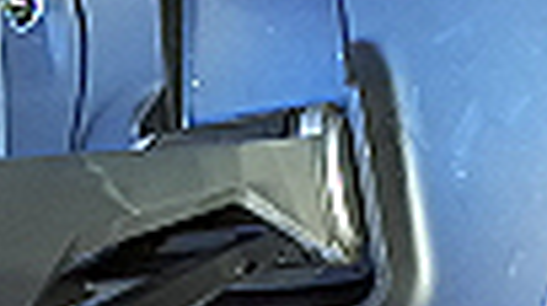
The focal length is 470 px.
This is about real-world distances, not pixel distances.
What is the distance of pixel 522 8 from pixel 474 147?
0.122m

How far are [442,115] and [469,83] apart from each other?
35 mm

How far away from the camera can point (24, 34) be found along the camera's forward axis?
1.858 feet

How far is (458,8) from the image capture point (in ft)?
1.280

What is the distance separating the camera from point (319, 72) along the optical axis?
462mm

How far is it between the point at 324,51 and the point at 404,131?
0.123 meters

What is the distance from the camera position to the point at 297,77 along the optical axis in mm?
469

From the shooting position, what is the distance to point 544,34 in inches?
14.33

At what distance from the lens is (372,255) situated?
1.297ft

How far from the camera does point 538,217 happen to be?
1.172 ft

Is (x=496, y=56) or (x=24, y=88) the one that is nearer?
(x=496, y=56)

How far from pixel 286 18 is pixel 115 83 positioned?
200 mm

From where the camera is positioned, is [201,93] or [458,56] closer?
[458,56]

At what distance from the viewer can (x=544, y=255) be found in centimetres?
35.5

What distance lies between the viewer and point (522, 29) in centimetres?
37.0

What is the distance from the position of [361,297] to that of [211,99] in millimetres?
251

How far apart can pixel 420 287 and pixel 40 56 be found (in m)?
0.485

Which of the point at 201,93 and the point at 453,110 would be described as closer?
the point at 453,110

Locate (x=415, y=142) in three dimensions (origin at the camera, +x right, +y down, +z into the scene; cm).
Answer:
(12.2, -0.9, 39.4)

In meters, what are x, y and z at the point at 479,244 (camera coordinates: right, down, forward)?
(0.169, 0.074, 0.372)

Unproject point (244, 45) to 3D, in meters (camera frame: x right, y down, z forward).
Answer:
(-0.030, -0.114, 0.497)
